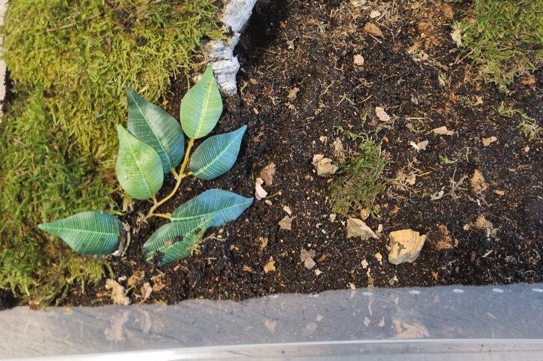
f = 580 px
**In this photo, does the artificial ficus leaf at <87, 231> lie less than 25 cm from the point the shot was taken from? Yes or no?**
no

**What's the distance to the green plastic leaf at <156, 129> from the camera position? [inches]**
18.9 in

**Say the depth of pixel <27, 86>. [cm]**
49.0 cm

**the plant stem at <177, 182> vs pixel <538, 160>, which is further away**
pixel <538, 160>

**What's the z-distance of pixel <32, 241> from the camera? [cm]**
47.0 cm

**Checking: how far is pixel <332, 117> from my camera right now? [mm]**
559 mm

